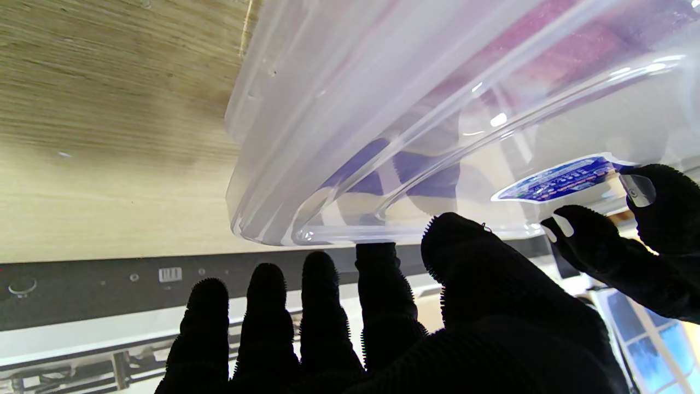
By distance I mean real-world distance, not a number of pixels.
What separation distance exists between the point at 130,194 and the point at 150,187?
1.8 cm

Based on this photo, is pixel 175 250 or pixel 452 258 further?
pixel 175 250

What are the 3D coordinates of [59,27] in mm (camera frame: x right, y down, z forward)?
(-93, -57, 97)

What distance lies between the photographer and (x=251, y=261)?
17.02 inches

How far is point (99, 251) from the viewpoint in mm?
314

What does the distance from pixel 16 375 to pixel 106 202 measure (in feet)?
0.712

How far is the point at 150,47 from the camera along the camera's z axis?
0.362 feet

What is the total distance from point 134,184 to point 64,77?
3.83 inches

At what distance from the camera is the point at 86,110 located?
133mm

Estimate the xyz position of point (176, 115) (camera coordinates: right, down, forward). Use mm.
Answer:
(-79, -41, 146)

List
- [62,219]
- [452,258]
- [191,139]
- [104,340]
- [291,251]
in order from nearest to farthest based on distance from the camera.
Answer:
[452,258] → [191,139] → [62,219] → [104,340] → [291,251]

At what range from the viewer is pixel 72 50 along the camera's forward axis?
0.106m

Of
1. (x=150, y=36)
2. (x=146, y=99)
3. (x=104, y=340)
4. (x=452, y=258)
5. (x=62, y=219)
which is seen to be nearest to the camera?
(x=452, y=258)

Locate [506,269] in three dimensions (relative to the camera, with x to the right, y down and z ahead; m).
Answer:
(0.039, 0.016, 0.069)

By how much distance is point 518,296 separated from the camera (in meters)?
0.063

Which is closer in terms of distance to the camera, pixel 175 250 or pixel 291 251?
pixel 175 250

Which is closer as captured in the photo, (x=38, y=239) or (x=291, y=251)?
(x=38, y=239)

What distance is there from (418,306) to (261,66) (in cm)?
57.4

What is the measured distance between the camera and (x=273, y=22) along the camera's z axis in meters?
0.109

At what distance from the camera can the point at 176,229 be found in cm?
29.3

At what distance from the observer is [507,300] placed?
64 millimetres

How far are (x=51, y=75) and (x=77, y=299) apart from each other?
31.1 centimetres
